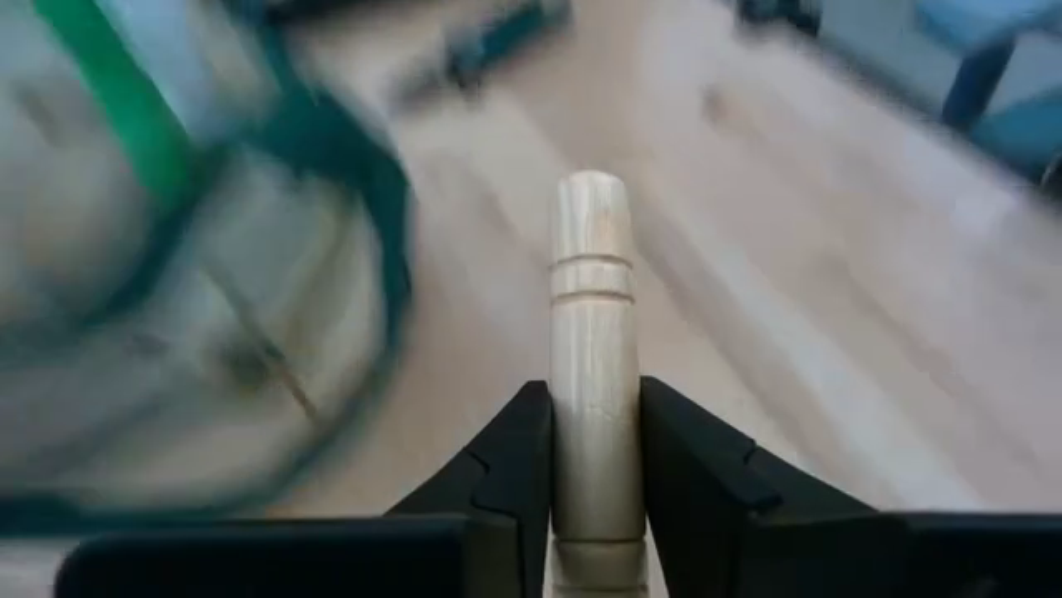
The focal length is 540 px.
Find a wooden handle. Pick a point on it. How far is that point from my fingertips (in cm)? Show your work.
Where the fingertips would meet: at (585, 398), depth ≈ 11.0 cm
Wooden handle: at (599, 509), depth ≈ 8.6 cm
Ahead = object depth - fingertip depth = 8.6 - 11.0 = -2.4 cm
Right of the fingertips ≈ 0.0 cm
Down from the fingertips ≈ 1.4 cm
Distance = √(ahead² + right² + down²) = √((-2.4)² + 0.0² + 1.4²) = 2.8 cm
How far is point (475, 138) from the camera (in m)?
0.338
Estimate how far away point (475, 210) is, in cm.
30.1
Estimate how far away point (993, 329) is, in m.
0.222
